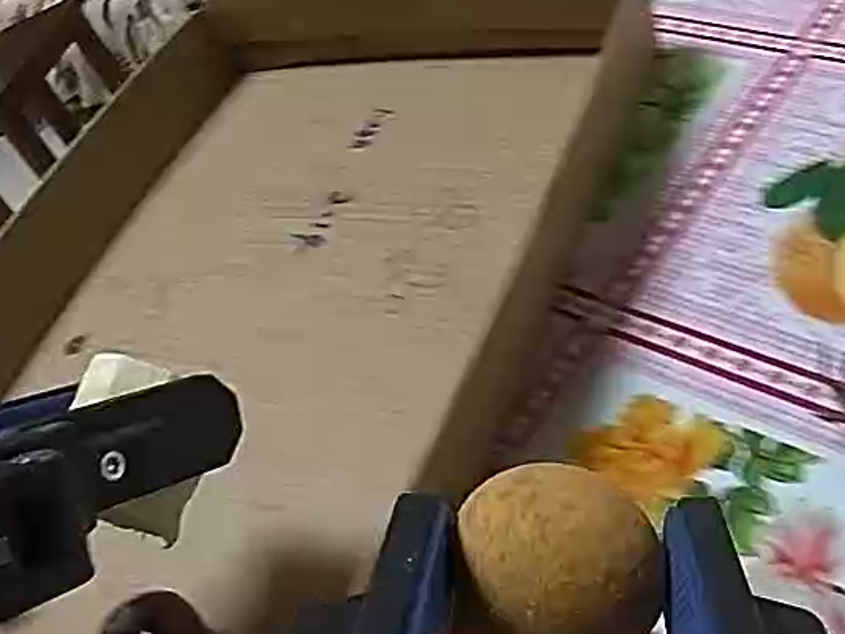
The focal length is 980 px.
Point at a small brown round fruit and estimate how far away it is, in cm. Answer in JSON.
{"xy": [564, 558], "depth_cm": 10.7}
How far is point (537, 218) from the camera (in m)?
0.232
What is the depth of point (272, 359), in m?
0.275
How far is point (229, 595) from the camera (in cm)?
22.2
